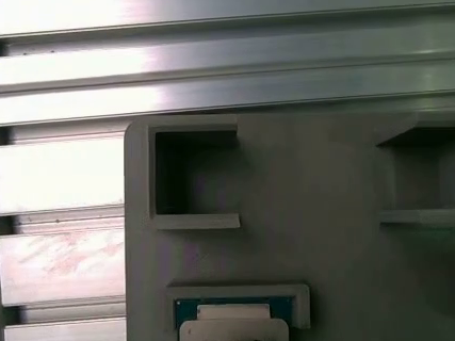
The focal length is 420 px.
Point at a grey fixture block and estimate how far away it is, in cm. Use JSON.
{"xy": [447, 168], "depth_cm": 17.3}
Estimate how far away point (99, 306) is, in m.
0.186
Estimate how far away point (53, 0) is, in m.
0.189
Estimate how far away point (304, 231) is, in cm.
18.0
